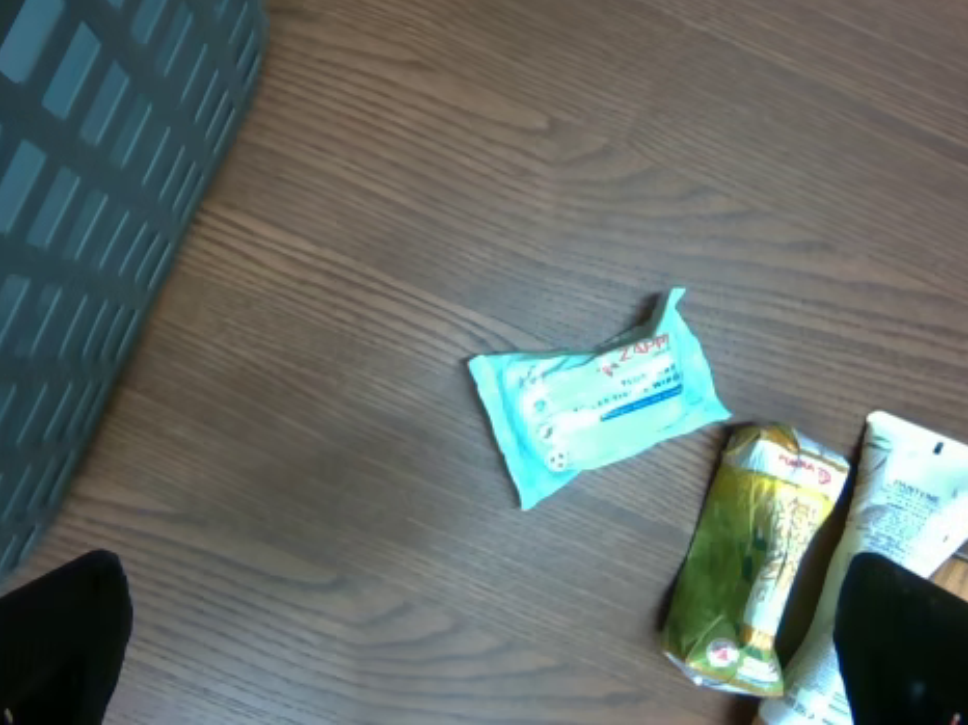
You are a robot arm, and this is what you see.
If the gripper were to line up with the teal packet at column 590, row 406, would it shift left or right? Right.
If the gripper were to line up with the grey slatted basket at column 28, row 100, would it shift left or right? Left.
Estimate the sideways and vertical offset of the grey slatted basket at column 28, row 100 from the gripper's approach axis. Left by 11.6 centimetres, up by 5.5 centimetres.
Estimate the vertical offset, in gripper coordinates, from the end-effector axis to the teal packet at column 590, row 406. Down by 10.6 centimetres.
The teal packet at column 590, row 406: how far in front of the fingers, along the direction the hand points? About 23.2 centimetres.
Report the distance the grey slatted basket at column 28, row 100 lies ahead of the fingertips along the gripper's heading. About 11.6 centimetres.
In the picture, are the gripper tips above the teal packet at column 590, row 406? No.
